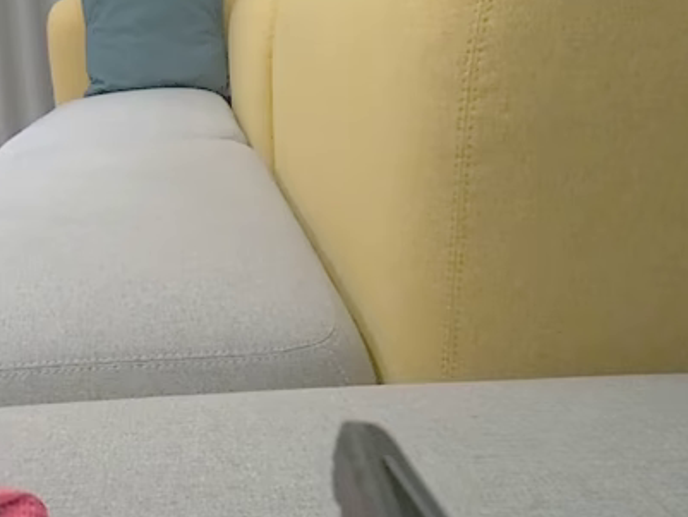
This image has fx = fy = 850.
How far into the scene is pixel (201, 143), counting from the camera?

61.4 inches.

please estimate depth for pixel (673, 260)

24.6 inches.

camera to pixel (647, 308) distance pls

24.9 inches.

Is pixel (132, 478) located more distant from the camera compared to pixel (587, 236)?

No.

